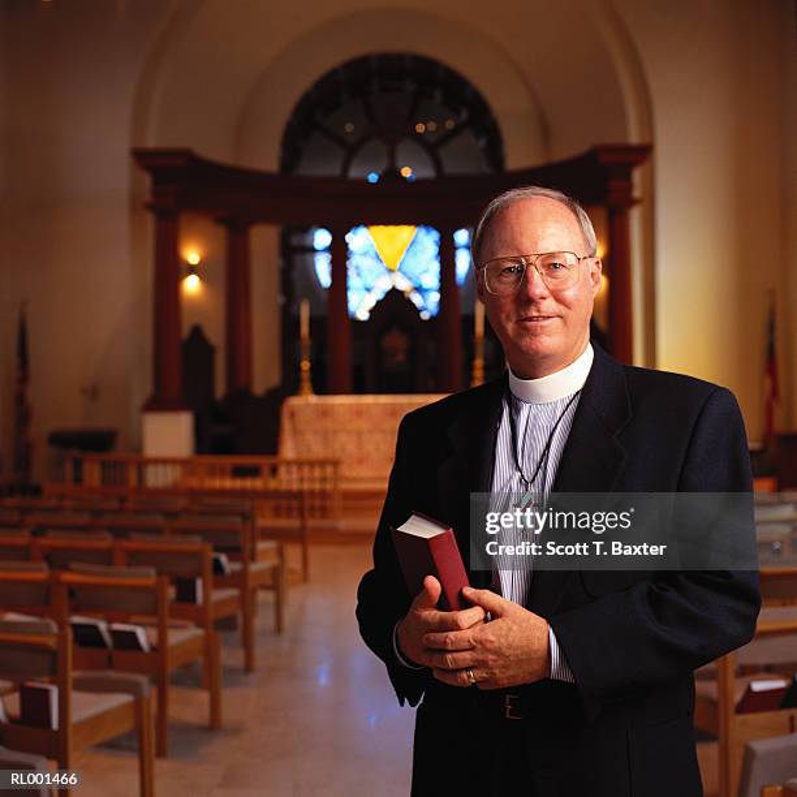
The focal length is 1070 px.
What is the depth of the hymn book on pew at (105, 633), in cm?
460.2
